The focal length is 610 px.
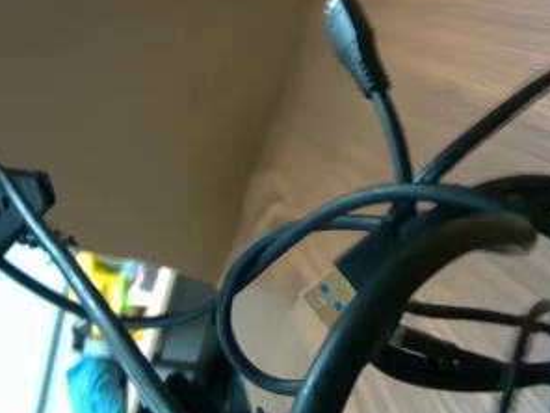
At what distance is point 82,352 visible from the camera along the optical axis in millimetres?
2374

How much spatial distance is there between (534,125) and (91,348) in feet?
7.438

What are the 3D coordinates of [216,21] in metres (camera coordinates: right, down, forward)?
(-0.079, -0.252, 0.831)

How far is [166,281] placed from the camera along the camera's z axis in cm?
213.6

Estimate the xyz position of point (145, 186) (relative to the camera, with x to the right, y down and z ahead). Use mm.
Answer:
(-188, -28, 887)

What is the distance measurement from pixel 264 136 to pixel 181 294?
144.5 centimetres

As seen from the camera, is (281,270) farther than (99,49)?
No

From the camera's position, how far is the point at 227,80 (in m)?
0.862

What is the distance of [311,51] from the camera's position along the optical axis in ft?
2.498

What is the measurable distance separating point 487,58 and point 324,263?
0.255 meters

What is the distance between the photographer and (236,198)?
3.035 ft

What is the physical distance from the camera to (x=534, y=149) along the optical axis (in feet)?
1.099

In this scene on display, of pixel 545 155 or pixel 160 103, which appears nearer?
pixel 545 155

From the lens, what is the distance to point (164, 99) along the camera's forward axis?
85.3cm

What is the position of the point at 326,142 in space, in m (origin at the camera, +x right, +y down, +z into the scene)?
(0.055, -0.068, 0.644)

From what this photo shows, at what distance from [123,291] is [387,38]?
1.952 meters

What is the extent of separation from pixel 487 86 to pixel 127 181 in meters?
0.603

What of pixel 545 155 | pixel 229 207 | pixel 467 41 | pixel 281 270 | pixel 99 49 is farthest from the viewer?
pixel 229 207

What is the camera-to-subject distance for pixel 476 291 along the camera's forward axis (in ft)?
1.163

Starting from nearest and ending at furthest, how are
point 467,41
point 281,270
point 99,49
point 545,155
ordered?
point 545,155 < point 467,41 < point 281,270 < point 99,49

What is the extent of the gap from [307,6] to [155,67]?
0.734ft

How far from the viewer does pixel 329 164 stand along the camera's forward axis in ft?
2.028

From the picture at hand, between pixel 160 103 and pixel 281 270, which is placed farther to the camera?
pixel 160 103
